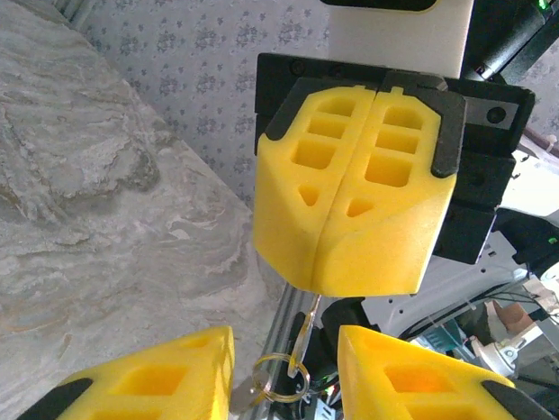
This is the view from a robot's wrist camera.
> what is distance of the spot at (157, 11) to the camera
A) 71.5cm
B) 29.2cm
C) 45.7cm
A
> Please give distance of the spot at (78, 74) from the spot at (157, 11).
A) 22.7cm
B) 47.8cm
A
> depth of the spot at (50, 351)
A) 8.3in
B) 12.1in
B
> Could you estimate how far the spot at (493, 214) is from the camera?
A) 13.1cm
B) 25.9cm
A
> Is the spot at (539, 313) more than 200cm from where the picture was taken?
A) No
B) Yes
A
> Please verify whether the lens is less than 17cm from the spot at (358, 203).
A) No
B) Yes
B
